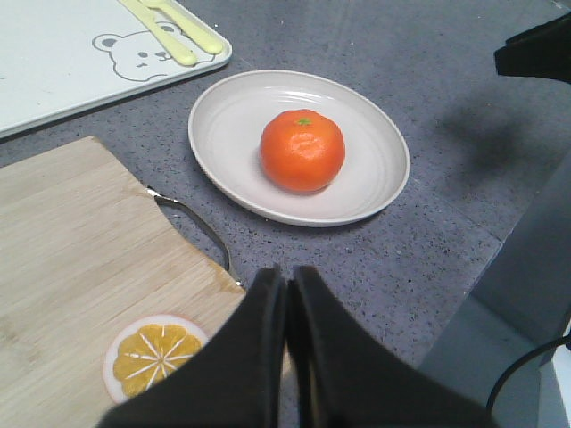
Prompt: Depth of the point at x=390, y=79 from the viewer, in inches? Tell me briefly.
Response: The point at x=390, y=79 is at a depth of 21.2 in.

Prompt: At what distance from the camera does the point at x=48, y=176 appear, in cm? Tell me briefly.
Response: The estimated depth of the point at x=48, y=176 from the camera is 31.7 cm.

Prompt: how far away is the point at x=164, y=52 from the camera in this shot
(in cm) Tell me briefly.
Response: The point at x=164, y=52 is at a depth of 47.7 cm.

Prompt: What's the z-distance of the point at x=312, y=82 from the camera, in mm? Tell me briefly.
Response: The point at x=312, y=82 appears at a camera distance of 458 mm.

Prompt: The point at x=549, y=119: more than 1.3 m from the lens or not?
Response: no

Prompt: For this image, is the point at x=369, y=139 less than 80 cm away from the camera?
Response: yes

